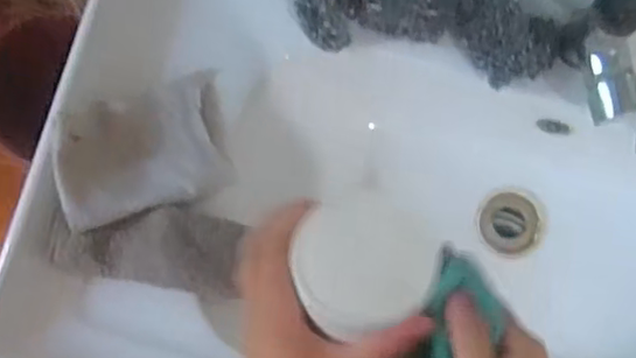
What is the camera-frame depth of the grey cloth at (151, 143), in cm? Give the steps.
Edges: (53, 177), (222, 130)
Physical span across the view ≈ 14.6 cm
Span in pixels = √((222 − 53)² + (177 − 130)²) = 175 px
Focal length ≈ 690 px
Depth = focal length × physical span ÷ span in pixels = 690 × 14.6 ÷ 175 = 57.6 cm
